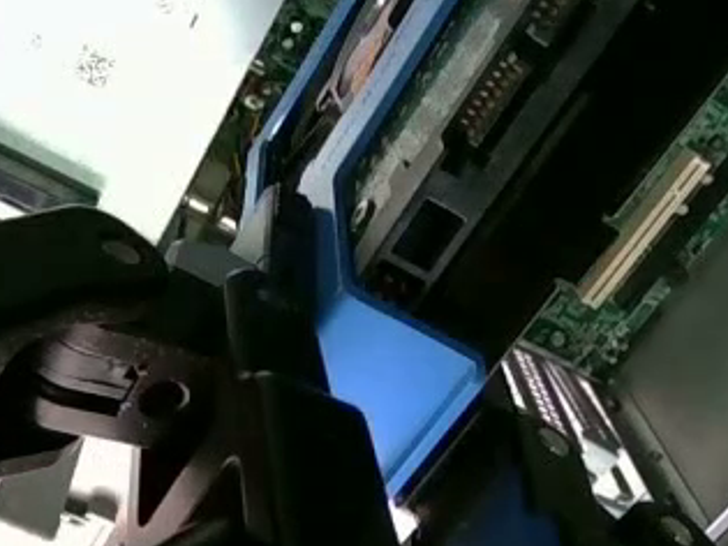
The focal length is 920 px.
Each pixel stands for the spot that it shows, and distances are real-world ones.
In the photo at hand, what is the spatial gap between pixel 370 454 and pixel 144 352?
29 mm

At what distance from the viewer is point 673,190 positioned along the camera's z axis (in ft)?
1.441

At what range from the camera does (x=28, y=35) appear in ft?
0.849

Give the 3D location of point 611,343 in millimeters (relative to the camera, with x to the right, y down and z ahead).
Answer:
(128, 38, 486)

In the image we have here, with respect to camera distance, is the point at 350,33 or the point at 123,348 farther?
the point at 350,33

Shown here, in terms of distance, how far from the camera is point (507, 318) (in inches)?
5.27

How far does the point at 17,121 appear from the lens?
0.882ft

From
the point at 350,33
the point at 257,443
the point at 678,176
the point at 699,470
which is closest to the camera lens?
the point at 257,443

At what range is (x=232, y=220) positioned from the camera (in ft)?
1.301

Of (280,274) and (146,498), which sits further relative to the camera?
(280,274)

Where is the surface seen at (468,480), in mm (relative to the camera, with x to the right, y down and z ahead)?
(15, 29, 128)

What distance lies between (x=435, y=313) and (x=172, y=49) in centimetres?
16.2

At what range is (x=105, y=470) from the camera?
0.508 m

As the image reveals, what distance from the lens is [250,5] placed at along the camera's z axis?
262 millimetres

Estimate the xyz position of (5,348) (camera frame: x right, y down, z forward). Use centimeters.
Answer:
(-3.6, 0.8, 8.9)

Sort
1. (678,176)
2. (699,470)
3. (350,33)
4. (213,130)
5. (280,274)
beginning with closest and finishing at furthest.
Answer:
(280,274) < (350,33) < (213,130) < (699,470) < (678,176)

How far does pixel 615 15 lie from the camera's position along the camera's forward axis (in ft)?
0.388

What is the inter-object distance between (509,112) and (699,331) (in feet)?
1.137

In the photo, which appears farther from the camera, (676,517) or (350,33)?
(350,33)

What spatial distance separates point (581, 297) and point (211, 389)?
37.4 cm

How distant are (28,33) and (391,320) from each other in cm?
18.2

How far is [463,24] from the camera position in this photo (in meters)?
0.145

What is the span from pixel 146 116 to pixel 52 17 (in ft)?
0.124
